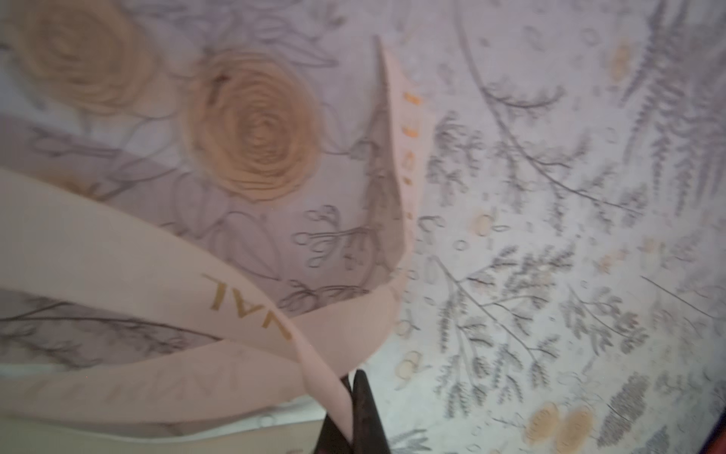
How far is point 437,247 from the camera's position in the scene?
10.6 cm

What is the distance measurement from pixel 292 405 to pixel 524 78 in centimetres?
15.3

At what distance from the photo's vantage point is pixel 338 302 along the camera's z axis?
9.7 centimetres

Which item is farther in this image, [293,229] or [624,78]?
[624,78]

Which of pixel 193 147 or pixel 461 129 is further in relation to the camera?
pixel 461 129

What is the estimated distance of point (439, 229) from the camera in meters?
0.10

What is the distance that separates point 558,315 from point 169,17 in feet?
0.67

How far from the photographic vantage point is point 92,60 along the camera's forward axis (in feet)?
0.20

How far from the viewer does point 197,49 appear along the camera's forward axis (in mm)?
68

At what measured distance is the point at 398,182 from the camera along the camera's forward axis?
0.309 feet

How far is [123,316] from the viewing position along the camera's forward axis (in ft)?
0.24

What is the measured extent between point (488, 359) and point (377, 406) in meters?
0.06

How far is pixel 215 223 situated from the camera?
0.08m

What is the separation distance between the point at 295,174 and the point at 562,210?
5.14 inches

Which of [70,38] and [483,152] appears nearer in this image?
[70,38]

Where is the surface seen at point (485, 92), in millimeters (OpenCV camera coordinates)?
(51, -53, 98)

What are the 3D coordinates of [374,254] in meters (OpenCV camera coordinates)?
(0.008, 0.006, 0.097)
